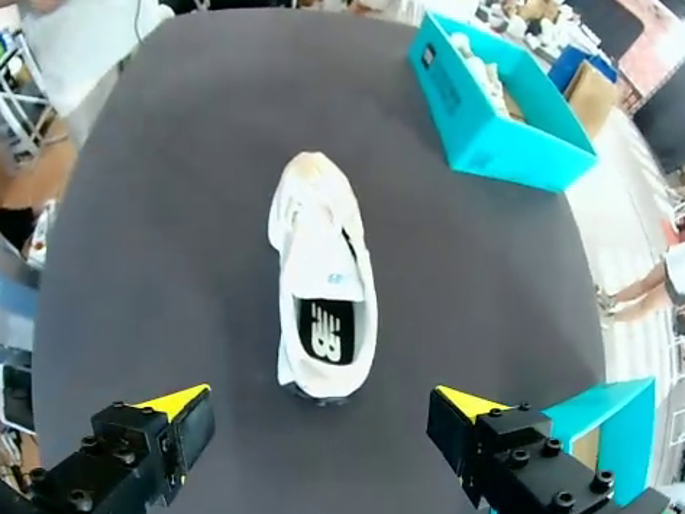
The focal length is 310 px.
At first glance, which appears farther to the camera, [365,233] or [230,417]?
[365,233]

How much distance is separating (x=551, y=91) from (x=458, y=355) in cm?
62.0

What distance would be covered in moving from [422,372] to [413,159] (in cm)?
32.2

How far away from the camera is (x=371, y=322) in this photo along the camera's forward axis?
27.9 centimetres

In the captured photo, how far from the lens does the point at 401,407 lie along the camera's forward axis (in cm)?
32.5

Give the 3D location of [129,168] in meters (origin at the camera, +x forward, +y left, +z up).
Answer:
(0.370, 0.321, 0.143)

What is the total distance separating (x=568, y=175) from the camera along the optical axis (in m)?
0.471

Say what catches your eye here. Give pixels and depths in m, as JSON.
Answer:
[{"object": "dark table", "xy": [165, 215], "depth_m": 0.355}, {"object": "teal box", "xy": [498, 120], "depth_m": 0.359}, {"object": "white shoe", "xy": [325, 288], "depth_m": 0.263}]

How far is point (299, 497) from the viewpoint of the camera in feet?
0.861

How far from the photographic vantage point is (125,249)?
327 mm

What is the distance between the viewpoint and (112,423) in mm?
57

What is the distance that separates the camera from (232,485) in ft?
0.829

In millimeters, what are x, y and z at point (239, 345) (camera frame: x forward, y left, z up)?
(317, 114, -98)

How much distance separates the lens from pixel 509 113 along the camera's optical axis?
59.9cm

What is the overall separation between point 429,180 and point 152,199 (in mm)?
411

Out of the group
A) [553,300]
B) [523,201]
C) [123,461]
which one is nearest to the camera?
[123,461]

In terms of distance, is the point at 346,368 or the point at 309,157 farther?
the point at 309,157

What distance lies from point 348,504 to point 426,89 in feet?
2.294
